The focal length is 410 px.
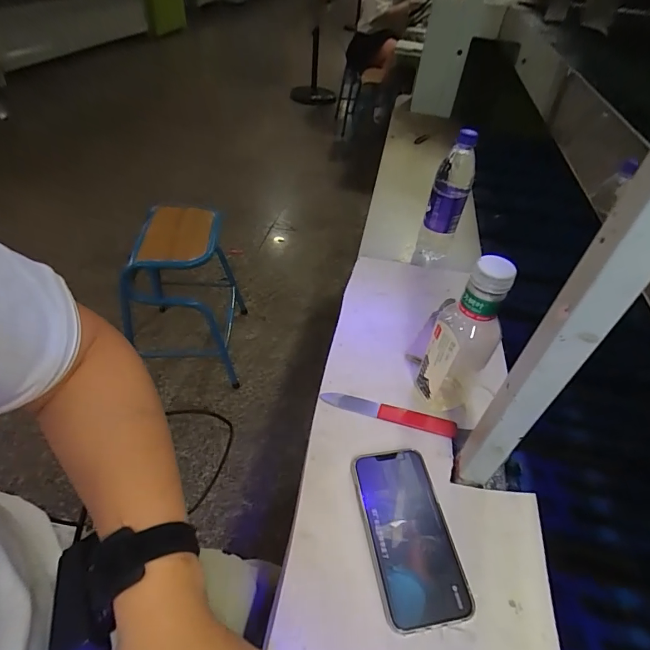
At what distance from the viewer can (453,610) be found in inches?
14.32

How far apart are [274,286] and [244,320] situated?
0.798 ft

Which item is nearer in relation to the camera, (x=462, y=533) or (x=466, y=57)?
(x=462, y=533)

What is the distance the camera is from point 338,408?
51.5cm

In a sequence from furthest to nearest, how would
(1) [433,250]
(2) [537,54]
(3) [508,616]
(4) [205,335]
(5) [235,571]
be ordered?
(4) [205,335] > (2) [537,54] > (1) [433,250] > (5) [235,571] > (3) [508,616]

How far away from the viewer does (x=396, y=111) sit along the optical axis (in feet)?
4.602

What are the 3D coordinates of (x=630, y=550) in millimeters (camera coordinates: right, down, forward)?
(360, 265, 484)

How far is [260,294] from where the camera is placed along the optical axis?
1722 millimetres

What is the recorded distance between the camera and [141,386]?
0.343m

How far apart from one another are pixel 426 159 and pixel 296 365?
0.791 m

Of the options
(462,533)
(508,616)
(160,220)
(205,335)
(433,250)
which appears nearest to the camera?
(508,616)

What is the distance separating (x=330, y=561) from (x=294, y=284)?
4.812 ft

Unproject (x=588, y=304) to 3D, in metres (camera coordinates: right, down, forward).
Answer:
(0.173, -0.014, 0.269)

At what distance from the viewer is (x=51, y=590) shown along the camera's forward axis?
384 mm

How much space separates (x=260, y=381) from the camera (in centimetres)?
142.9

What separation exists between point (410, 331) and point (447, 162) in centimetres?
29.1

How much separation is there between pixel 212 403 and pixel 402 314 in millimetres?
909

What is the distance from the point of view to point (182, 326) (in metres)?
1.585

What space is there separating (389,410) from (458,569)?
7.13 inches

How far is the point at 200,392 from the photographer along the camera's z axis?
136.9 centimetres

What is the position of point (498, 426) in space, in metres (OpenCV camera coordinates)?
(0.158, 0.092, 0.372)

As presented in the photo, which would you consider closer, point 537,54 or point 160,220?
point 537,54

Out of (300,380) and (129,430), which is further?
(300,380)
